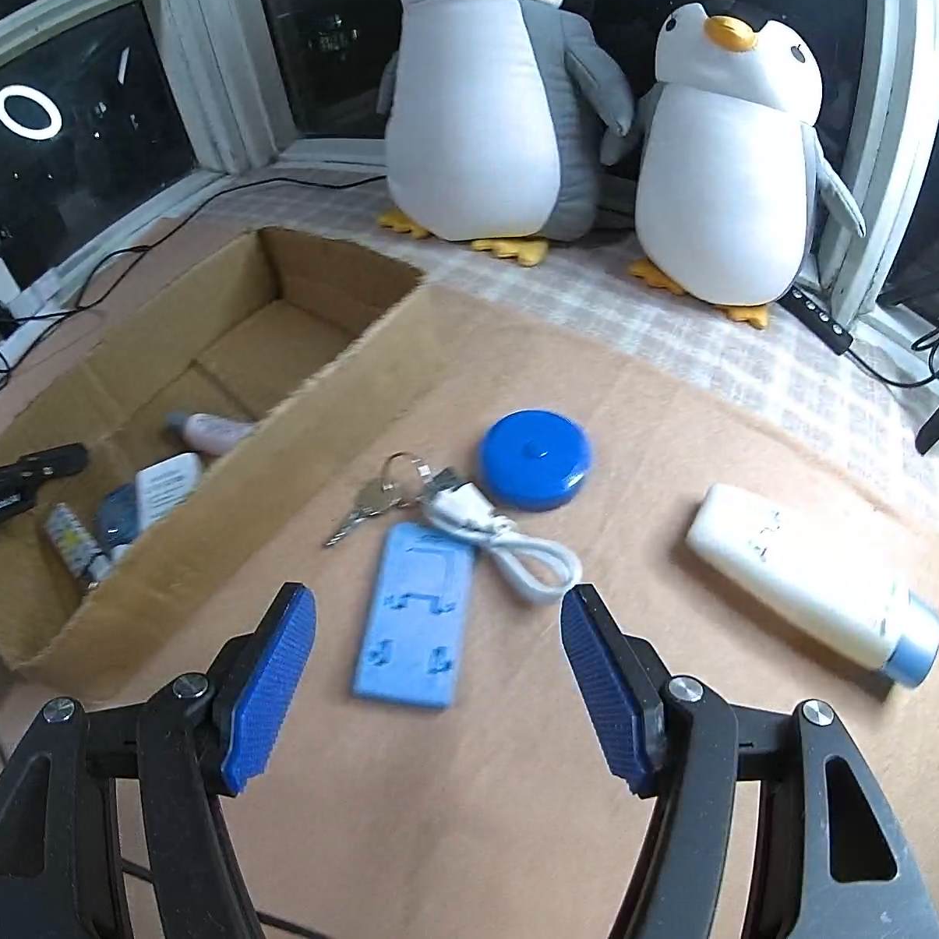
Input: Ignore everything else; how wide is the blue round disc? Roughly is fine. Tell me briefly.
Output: Maybe 5 centimetres.
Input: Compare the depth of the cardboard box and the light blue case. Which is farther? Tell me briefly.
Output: The cardboard box lies farther out.
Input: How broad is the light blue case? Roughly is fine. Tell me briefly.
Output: Roughly 4 centimetres.
